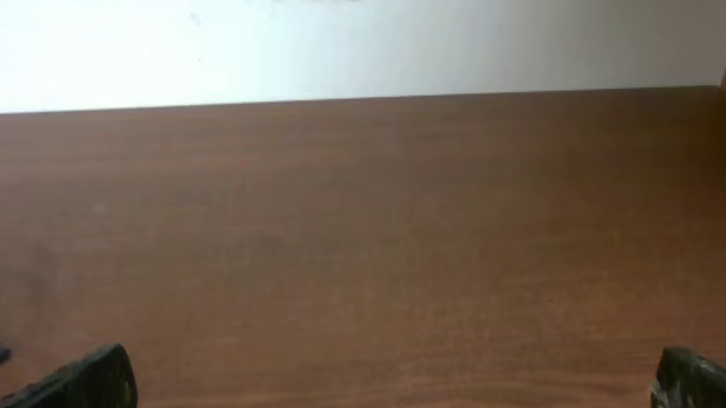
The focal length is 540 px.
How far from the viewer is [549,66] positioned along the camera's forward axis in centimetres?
64.7

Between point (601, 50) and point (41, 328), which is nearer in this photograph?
point (41, 328)

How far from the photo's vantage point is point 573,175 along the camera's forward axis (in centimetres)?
49.3

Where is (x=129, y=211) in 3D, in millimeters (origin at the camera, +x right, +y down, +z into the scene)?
(-188, 5, 443)

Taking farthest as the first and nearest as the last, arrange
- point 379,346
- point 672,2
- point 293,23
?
point 672,2, point 293,23, point 379,346

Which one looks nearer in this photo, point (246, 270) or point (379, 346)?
point (379, 346)

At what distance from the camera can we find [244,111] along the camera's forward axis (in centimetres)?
60.8

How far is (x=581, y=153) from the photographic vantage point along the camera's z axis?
52.8 cm

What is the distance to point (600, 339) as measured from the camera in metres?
0.326

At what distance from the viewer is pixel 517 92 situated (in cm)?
66.0

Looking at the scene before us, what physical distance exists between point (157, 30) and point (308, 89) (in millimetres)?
172

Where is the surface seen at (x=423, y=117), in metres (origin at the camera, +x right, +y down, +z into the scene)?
(0.069, -0.098, 0.595)

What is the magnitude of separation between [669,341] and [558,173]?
206 millimetres

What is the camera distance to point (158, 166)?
0.501m

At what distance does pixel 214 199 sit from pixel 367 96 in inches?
10.16

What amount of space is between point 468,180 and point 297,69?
0.824ft

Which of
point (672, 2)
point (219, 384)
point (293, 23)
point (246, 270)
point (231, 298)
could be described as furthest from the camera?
point (672, 2)

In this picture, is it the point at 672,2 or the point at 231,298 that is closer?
the point at 231,298

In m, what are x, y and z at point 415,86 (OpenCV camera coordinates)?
(0.065, -0.143, 0.641)

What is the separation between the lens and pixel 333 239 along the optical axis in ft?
1.349

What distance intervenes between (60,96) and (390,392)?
0.507 meters

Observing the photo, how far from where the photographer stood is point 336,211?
44.3 centimetres

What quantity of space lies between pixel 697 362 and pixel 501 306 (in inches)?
10.89
